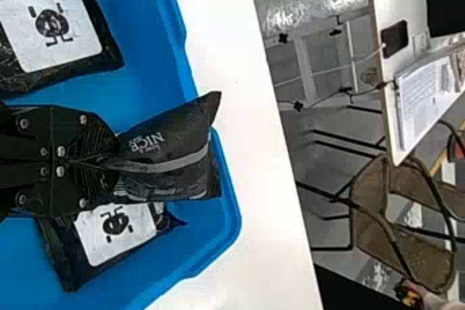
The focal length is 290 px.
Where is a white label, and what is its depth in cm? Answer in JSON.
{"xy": [49, 26], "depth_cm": 22.3}
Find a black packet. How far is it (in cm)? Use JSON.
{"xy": [37, 45], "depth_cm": 21.9}
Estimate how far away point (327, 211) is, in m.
2.031
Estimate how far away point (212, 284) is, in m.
0.395
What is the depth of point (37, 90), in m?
0.236
